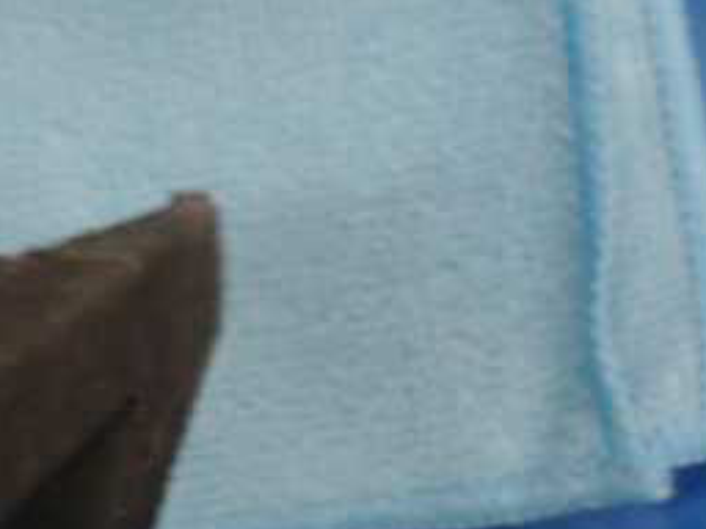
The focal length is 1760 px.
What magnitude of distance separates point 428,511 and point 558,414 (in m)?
0.02

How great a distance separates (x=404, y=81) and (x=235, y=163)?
0.02m

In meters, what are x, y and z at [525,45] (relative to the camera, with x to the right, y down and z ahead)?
(0.020, -0.026, 0.203)

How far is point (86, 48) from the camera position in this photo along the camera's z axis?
20.8cm

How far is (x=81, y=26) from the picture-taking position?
209 millimetres

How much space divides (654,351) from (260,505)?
48 millimetres

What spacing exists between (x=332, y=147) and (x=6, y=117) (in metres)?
0.04

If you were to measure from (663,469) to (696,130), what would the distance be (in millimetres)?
39

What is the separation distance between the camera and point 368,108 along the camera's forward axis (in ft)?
0.67

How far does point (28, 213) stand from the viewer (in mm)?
207

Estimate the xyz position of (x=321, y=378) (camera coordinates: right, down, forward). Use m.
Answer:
(-0.004, 0.013, 0.201)

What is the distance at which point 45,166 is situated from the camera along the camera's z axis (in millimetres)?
208

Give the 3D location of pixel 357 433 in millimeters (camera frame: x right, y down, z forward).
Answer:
(1, 19, 200)

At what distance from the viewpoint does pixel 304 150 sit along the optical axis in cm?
20.4

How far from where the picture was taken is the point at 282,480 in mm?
200

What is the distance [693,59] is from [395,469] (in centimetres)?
5.9

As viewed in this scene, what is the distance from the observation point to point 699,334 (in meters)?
0.20

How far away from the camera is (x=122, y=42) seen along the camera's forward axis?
20.8cm
